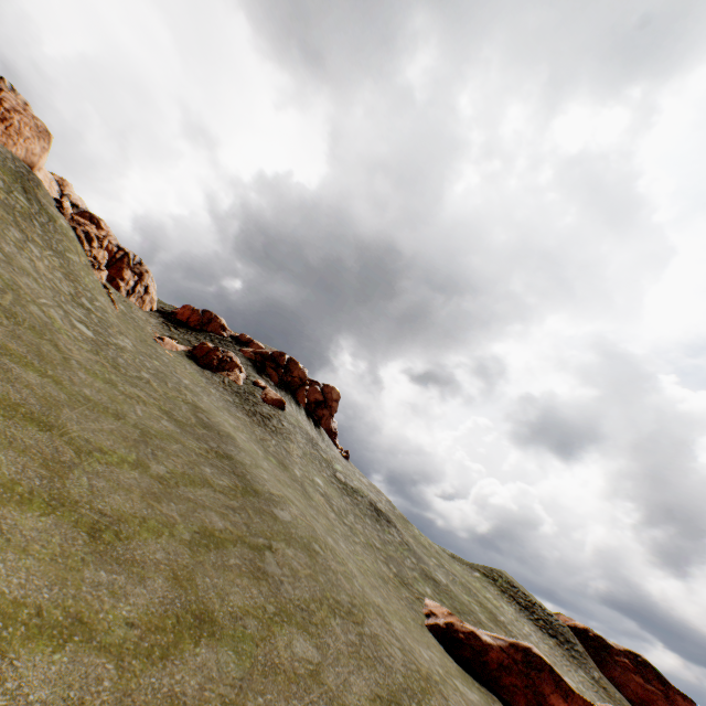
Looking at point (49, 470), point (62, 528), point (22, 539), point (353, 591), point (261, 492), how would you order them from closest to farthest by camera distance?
1. point (22, 539)
2. point (62, 528)
3. point (49, 470)
4. point (353, 591)
5. point (261, 492)

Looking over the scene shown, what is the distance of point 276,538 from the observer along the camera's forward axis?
1423 cm

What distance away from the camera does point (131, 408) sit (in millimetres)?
16031

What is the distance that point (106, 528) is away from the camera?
28.6ft

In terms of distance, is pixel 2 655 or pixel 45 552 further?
pixel 45 552

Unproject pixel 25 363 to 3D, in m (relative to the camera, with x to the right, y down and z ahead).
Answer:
(-10.94, 0.35, 11.80)

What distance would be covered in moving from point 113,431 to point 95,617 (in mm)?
7928

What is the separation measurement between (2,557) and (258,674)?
5.87 metres

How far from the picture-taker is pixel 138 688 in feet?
19.8

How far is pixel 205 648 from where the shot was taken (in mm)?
7805

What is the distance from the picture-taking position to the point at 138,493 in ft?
36.0

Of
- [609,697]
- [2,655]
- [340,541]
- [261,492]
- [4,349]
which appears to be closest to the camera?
[2,655]

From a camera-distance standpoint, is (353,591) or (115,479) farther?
(353,591)

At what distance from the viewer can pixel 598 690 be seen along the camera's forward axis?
130 ft

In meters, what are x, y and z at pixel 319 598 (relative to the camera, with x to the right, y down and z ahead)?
(-1.20, 8.75, 12.58)

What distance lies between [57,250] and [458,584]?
150ft

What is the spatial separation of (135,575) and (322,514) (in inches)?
676

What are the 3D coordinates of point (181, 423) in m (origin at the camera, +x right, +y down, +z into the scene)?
(-9.35, 3.82, 19.25)

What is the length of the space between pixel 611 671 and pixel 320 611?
65539mm

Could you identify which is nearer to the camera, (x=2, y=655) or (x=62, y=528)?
(x=2, y=655)

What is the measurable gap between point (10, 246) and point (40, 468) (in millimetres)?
16656

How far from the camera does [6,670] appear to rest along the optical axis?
479 cm

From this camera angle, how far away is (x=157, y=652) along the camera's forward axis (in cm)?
691
